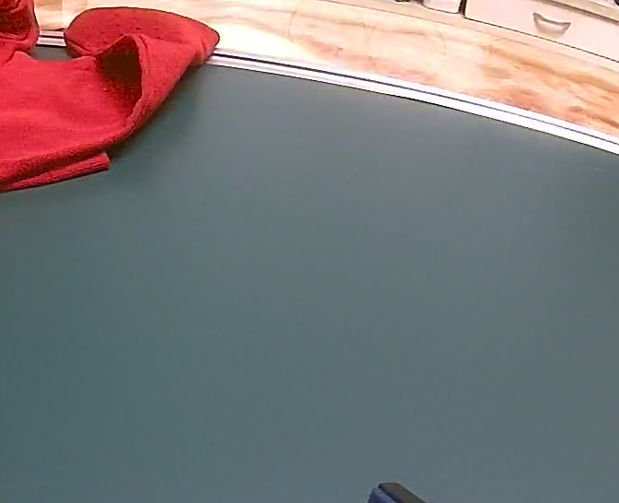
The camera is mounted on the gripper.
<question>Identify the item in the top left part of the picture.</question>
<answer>It is a piece of red fabric, which looks like a towel or a garment.</answer>
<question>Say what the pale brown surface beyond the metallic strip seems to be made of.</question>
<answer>It seems to be made of wood or a wood-look material.</answer>
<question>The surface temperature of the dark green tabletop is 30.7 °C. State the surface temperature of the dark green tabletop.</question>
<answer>The surface temperature of the dark green tabletop is 30.7 °C.</answer>
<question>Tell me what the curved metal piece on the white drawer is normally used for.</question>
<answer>Pulling the drawer open</answer>
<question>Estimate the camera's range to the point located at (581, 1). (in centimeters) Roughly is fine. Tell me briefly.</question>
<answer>Close to 159 centimeters.</answer>
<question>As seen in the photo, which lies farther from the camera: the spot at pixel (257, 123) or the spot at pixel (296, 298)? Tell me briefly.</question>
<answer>The spot at pixel (257, 123) is further.</answer>
